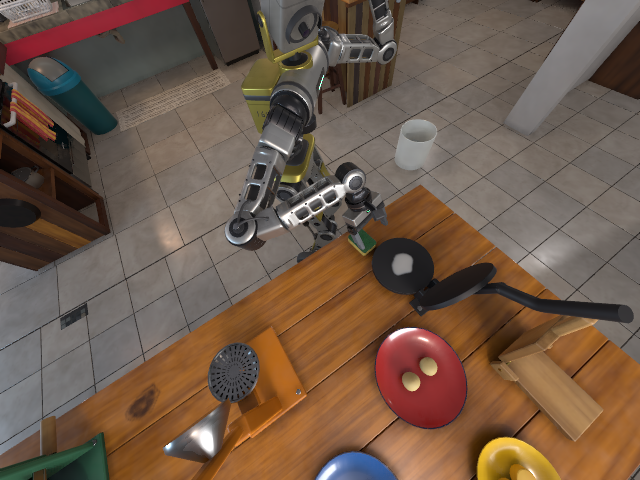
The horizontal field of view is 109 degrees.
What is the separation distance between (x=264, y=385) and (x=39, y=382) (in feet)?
6.594

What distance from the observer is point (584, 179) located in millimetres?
1819

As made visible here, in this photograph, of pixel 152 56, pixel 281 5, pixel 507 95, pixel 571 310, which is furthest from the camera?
pixel 152 56

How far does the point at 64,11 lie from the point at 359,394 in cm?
403.2

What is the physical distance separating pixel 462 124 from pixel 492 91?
0.648m

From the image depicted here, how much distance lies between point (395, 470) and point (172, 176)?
270.1cm

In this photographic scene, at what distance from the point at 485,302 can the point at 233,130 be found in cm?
275.9

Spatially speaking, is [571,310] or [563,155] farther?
[563,155]

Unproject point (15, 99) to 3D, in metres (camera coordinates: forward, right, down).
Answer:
(1.793, -2.401, -1.108)

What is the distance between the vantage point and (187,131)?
8.594 ft

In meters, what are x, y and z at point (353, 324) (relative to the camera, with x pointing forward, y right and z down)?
(0.683, 0.101, 0.254)

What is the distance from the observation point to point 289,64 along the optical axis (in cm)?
65.1

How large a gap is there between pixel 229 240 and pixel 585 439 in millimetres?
940

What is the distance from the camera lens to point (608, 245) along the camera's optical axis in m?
1.562

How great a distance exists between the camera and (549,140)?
6.684 ft

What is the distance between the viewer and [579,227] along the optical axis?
1.641 metres

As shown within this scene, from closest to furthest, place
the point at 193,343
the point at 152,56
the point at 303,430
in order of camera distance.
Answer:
the point at 303,430 < the point at 193,343 < the point at 152,56

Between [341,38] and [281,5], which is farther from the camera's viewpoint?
[341,38]

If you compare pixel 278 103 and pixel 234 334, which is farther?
pixel 234 334

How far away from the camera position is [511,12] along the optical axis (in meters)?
3.145

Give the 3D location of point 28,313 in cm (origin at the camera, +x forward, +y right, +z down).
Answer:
(175.3, -224.8, 56.7)

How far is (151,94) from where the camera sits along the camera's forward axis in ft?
10.086

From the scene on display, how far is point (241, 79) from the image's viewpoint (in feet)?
9.929
